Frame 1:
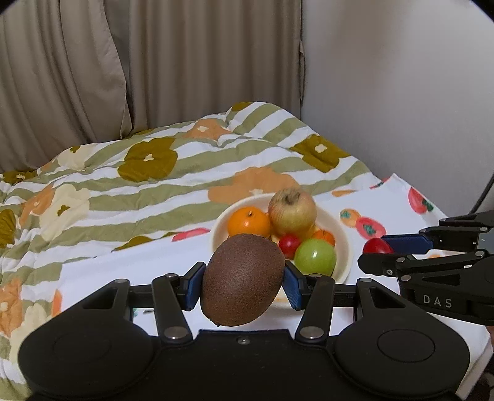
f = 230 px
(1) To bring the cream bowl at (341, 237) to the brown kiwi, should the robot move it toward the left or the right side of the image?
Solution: left
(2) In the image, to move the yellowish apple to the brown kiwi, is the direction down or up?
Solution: down
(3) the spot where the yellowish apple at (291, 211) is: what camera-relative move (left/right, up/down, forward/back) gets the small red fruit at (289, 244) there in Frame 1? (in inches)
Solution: 0.1 inches right; 1.7 inches up; 0.0 inches forward
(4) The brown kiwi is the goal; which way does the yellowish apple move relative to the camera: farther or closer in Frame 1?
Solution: closer
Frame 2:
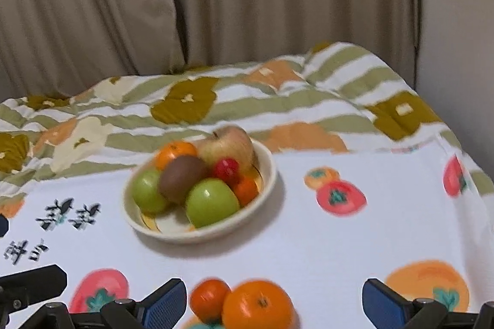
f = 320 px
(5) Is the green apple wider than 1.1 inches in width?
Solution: yes
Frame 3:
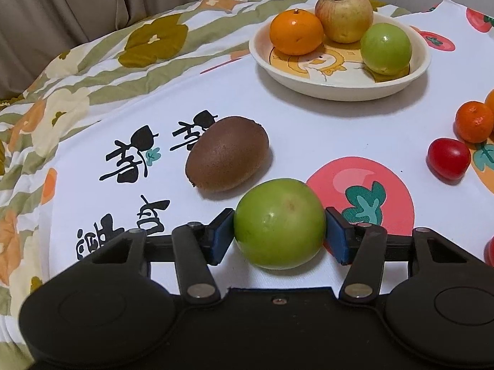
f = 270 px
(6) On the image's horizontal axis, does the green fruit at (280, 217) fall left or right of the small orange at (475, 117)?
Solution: left
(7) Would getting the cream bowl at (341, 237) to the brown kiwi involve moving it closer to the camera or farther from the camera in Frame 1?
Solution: closer
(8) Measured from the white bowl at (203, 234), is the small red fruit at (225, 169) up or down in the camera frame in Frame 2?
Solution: up
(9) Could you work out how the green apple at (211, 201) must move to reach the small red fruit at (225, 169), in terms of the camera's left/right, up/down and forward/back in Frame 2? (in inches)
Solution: 0.5 inches right; 1.4 inches up; 0.8 inches forward
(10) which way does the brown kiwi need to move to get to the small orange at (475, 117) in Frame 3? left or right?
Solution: right
